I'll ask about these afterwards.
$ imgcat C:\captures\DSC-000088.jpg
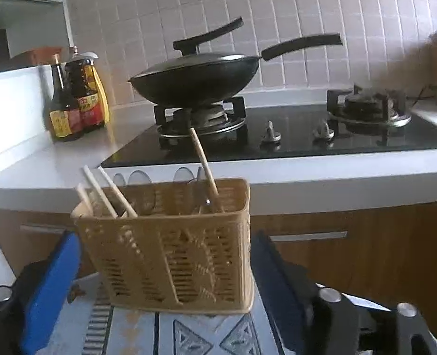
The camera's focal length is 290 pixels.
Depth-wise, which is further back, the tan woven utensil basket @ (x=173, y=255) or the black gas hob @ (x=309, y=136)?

black gas hob

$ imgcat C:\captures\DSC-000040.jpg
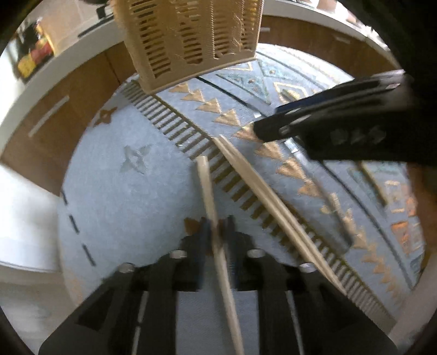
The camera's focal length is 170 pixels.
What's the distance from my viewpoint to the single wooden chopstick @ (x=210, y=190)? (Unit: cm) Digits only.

13.8

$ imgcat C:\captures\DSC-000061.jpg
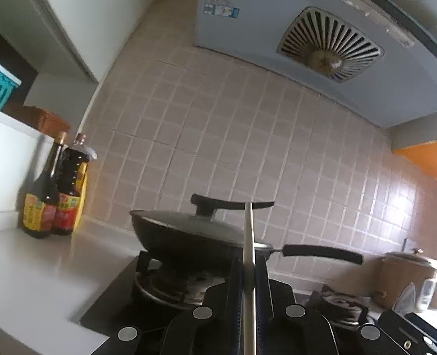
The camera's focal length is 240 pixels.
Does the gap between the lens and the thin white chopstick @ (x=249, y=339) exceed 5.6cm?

Yes.

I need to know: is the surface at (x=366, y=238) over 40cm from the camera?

Yes.

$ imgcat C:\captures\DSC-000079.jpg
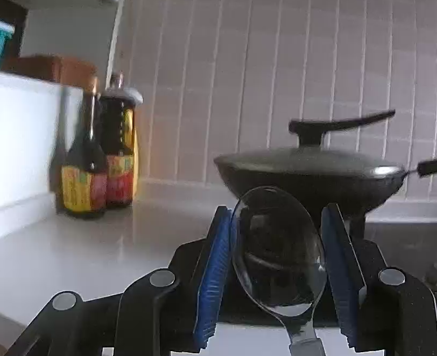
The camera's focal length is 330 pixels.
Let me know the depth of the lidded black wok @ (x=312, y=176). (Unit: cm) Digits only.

39.1

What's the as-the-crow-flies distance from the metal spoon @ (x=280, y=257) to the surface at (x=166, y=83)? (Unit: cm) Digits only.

75.5

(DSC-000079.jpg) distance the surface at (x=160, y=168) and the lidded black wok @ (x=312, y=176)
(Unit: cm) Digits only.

51.7

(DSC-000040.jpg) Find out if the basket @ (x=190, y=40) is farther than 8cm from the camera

Yes.

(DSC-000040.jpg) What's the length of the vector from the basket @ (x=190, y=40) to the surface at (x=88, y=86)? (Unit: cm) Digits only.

23.1

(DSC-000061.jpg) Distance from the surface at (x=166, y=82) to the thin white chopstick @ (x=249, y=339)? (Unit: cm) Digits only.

84.1

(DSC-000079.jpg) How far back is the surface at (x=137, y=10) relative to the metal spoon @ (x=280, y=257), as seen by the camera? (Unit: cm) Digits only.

67.2

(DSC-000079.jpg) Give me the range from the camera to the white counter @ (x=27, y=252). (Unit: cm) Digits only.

42.5

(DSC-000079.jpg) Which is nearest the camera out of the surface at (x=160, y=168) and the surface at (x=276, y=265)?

surface at (x=276, y=265)

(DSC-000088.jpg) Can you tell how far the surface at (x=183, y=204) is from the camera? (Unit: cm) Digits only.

33.1

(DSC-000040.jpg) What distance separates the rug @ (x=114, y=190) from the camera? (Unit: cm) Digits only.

14.0

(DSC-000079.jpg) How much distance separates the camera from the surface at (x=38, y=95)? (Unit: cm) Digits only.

54.0

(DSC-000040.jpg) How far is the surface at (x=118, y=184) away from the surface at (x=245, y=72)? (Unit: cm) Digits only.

21.2

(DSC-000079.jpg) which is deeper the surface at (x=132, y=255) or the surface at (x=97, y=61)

surface at (x=97, y=61)

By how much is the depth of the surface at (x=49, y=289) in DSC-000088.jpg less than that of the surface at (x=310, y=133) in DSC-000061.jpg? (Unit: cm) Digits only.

77.4

